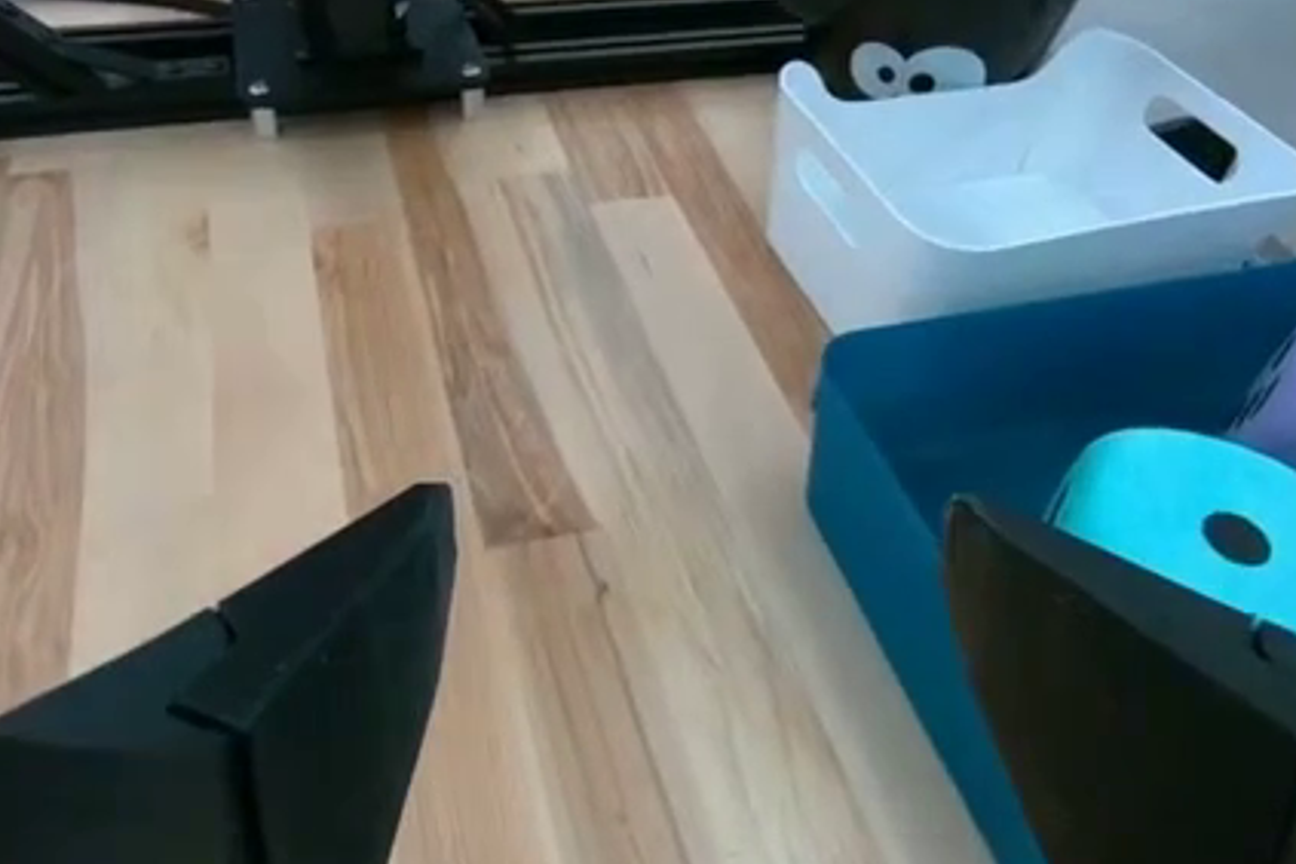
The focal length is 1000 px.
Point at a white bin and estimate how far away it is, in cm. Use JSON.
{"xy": [991, 197], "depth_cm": 50.7}
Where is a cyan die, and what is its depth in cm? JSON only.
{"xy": [1208, 513], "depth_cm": 26.8}
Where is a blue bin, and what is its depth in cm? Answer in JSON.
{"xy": [969, 399], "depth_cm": 37.8}
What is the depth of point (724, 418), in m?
0.396
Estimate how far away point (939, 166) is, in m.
0.497
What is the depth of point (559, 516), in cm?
35.6
